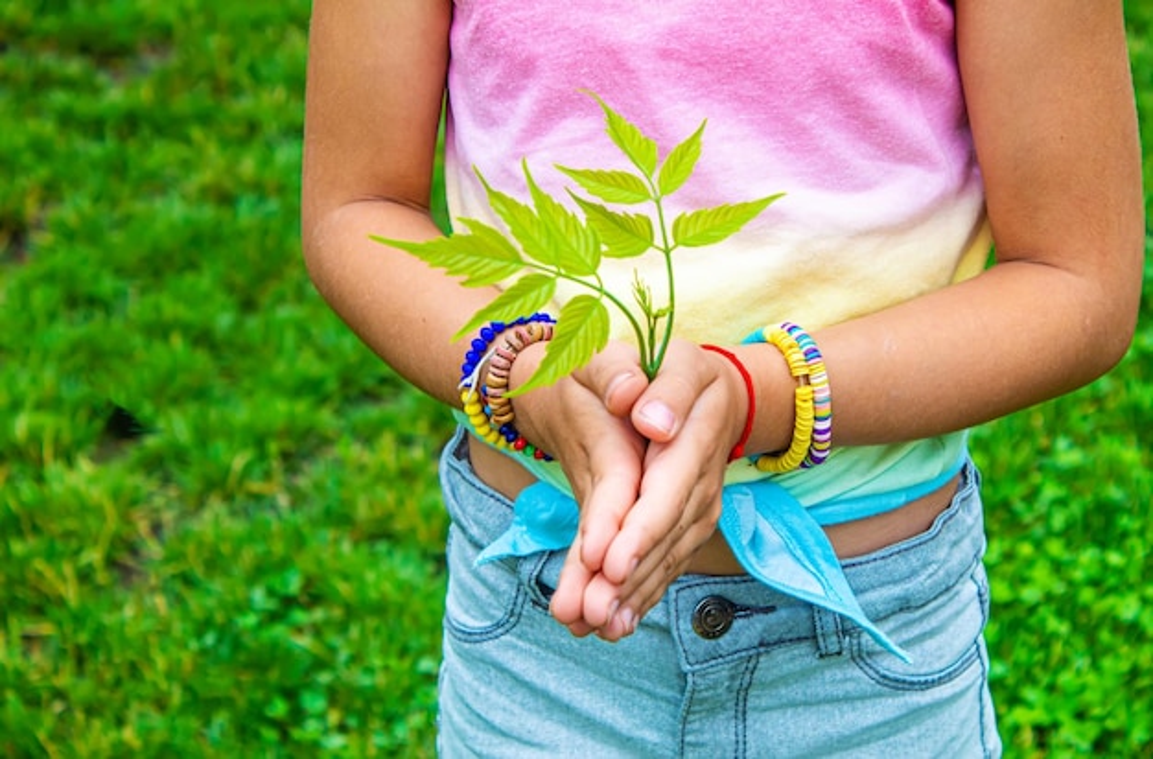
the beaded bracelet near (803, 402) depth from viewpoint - 969 millimetres
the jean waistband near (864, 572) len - 247 millimetres
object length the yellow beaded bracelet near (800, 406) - 55 millimetres
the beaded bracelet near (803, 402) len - 58 millimetres
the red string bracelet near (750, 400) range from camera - 945 millimetres
